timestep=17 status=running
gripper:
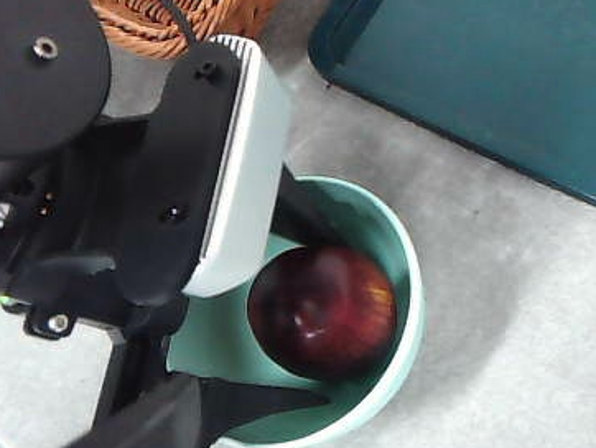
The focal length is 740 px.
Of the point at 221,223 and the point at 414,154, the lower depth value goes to the point at 221,223.
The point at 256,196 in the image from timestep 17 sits 8.6 inches from the camera.
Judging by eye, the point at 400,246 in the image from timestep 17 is 12.0 inches from the camera.
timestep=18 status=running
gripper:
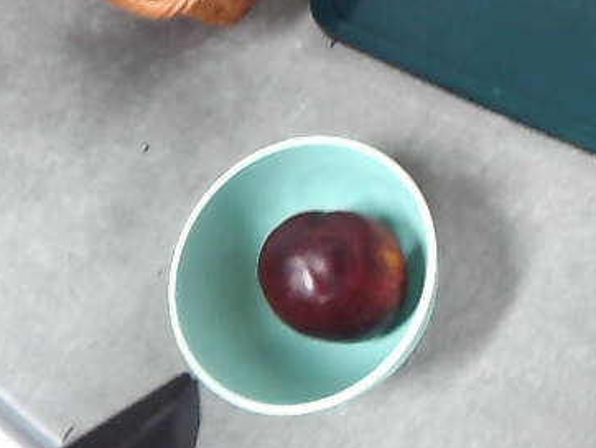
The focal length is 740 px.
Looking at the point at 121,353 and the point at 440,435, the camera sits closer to the point at 440,435.
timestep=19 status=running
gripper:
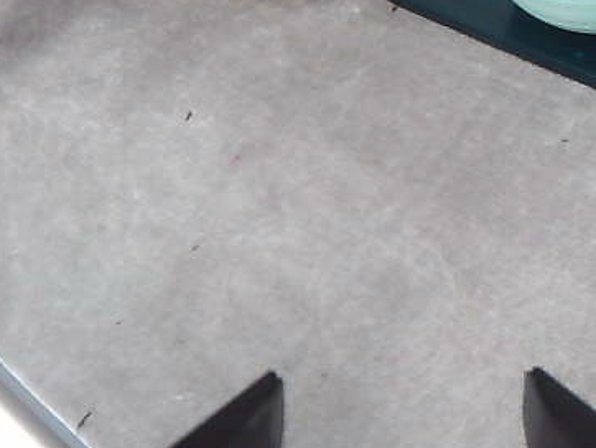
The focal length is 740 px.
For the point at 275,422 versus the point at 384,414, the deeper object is the point at 384,414.
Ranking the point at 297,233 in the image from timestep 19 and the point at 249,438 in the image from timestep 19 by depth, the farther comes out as the point at 297,233 in the image from timestep 19.
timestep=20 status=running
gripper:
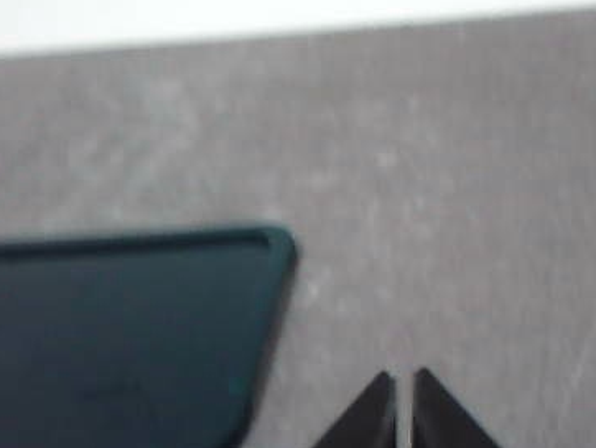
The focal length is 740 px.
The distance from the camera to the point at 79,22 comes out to 29.3 inches.
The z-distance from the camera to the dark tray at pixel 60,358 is 13.8 inches.
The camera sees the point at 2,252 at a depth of 17.3 inches.
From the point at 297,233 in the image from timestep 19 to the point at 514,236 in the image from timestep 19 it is 4.0 inches.
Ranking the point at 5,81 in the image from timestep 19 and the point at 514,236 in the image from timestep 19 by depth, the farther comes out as the point at 5,81 in the image from timestep 19.
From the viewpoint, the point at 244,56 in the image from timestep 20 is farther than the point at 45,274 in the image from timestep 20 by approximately 10.5 inches.
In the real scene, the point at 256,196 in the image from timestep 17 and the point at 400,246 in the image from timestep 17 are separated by 4.1 inches, point to point.
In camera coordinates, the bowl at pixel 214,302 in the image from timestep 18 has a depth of 13.8 inches.
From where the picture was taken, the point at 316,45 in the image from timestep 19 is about 15.2 inches away.
